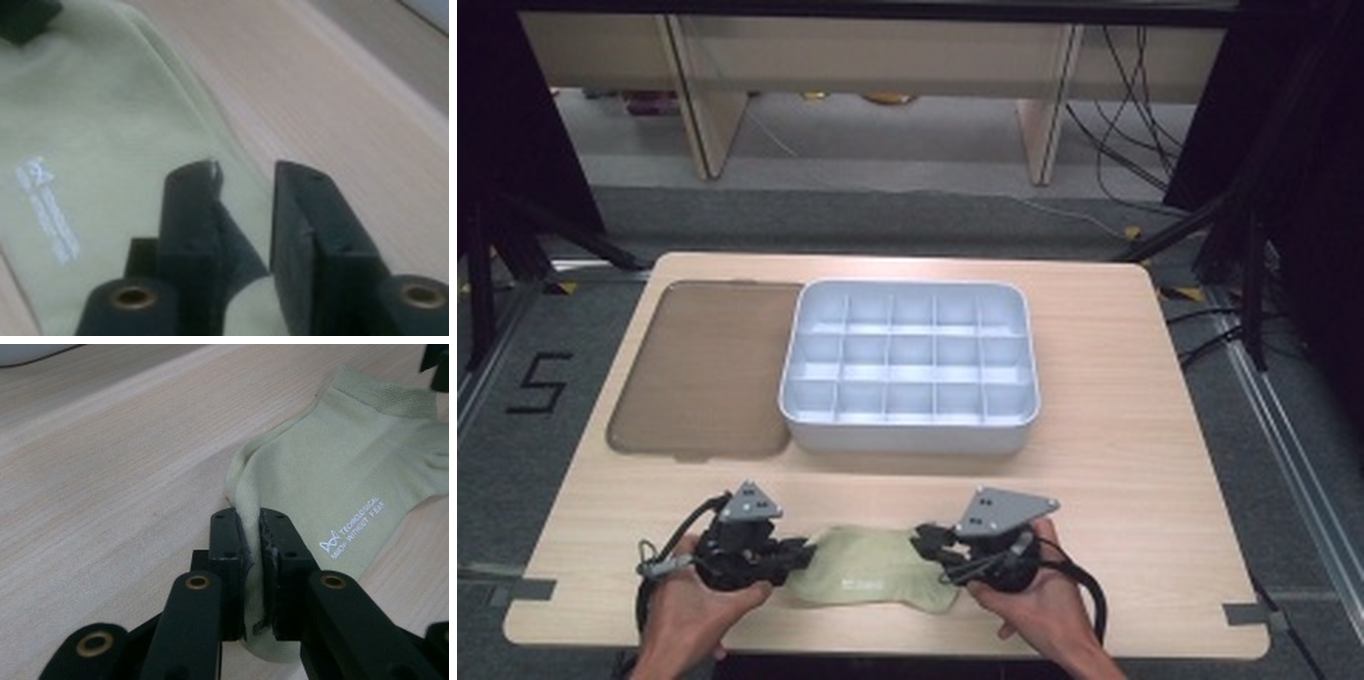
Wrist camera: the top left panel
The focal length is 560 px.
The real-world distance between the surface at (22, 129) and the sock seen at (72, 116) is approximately 1.9 cm.
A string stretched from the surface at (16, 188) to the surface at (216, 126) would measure 7.1 cm.
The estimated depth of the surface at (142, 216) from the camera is 17.5 cm.
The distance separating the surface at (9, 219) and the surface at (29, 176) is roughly 1.7 cm.
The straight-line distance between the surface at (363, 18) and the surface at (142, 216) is 13.2 cm.
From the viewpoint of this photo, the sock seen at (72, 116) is 19.7 cm away.
